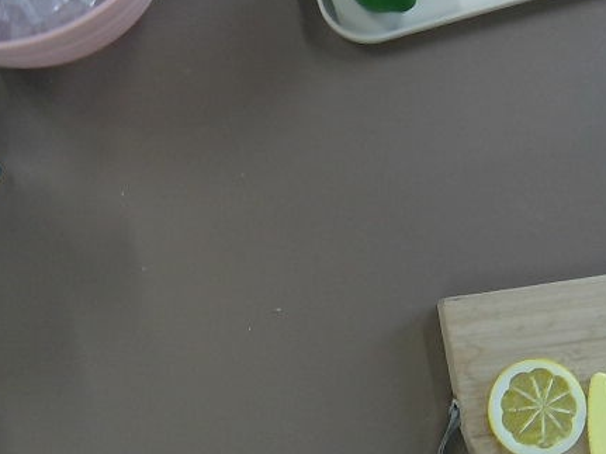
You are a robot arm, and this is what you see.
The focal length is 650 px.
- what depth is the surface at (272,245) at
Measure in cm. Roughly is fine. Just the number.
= 40
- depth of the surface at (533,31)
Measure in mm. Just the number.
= 423
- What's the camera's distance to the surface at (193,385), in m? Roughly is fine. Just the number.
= 0.39
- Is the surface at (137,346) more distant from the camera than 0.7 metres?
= no
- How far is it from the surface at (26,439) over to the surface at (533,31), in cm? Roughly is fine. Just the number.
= 40
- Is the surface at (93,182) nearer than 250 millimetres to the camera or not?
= no
